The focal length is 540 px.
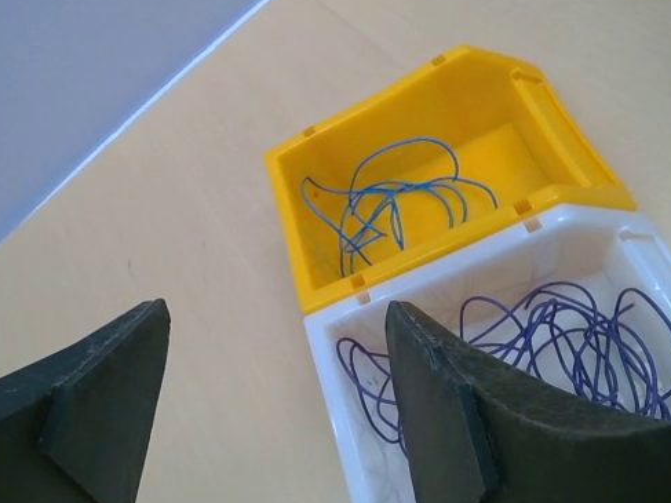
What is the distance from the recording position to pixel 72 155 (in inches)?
21.72

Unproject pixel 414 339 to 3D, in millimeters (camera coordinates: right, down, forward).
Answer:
(17, 19, 118)

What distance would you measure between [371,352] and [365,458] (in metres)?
0.076

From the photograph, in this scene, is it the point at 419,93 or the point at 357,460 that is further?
the point at 419,93

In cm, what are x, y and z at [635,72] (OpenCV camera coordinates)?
(19.1, -11.4, 35.5)

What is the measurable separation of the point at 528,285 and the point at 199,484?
9.74 inches

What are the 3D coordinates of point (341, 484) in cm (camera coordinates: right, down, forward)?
(0.3, 13.9, 32.2)

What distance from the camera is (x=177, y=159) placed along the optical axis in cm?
49.8

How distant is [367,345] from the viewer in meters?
0.309

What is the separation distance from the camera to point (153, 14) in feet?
1.642

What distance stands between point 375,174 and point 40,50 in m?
0.333

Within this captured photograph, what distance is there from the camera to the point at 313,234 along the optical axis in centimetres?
33.3

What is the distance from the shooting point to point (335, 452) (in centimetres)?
33.1

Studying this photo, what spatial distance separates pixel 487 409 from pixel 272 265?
1.104 ft

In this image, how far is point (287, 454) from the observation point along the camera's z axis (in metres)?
0.342

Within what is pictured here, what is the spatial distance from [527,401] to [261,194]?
376 mm

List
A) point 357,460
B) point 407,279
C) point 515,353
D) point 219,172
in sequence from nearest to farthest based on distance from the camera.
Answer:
point 357,460 → point 407,279 → point 515,353 → point 219,172

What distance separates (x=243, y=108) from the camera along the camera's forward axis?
0.491m

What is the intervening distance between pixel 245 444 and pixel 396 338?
25.4 centimetres

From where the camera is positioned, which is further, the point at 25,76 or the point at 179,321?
the point at 25,76

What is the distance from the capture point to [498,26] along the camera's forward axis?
414 mm

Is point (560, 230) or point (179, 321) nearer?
point (560, 230)

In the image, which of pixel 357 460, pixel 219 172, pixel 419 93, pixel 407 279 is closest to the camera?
pixel 357 460
